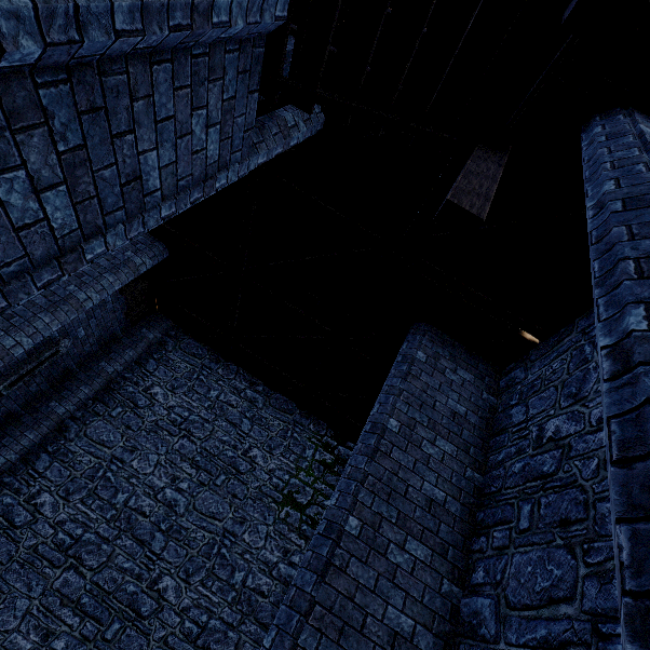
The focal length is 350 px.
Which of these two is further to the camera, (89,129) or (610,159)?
(610,159)

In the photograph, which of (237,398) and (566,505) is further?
(237,398)

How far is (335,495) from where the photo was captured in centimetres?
461

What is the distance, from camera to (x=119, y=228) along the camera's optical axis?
2.79 meters

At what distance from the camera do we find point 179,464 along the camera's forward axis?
31.7 ft

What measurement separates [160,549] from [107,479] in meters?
2.19

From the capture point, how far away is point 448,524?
182 inches

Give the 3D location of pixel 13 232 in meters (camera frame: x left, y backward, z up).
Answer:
(1.87, -2.11, 0.56)

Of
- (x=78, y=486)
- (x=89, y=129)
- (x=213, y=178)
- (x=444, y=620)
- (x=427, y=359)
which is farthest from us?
(x=78, y=486)

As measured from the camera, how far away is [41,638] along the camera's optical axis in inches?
284

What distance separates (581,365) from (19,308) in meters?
9.85

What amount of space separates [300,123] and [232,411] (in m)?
8.67

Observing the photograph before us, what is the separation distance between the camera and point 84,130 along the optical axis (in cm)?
212

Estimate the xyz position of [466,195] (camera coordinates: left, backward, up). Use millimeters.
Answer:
(-1245, -2973, 1132)

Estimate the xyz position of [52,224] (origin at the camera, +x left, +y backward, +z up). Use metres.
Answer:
(1.79, -2.30, 0.67)

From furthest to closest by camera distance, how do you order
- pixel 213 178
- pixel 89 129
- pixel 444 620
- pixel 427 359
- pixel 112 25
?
1. pixel 427 359
2. pixel 444 620
3. pixel 213 178
4. pixel 89 129
5. pixel 112 25

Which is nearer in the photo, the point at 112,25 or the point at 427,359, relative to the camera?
the point at 112,25

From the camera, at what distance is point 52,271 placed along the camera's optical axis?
249 centimetres

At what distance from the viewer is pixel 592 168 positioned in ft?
9.23

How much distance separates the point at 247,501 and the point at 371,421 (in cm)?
612

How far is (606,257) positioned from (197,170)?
326 cm

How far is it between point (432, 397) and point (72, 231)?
203 inches

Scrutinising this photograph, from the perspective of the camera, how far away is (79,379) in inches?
387
